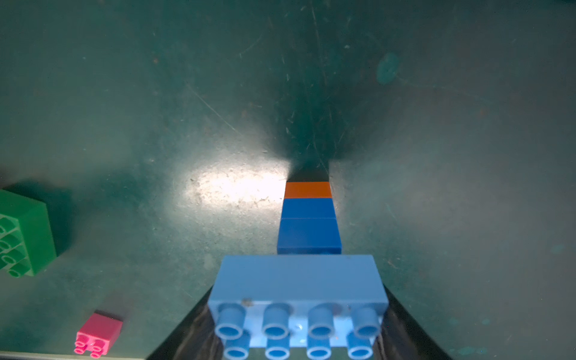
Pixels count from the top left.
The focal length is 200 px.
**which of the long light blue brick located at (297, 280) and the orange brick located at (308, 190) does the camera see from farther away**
the orange brick

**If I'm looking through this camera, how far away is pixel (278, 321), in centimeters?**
~6.7 centimeters

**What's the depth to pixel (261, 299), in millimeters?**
~69 millimeters

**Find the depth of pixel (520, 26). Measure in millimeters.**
~107 millimeters

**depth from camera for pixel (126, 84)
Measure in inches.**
~5.0 inches

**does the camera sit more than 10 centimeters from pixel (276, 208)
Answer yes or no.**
yes

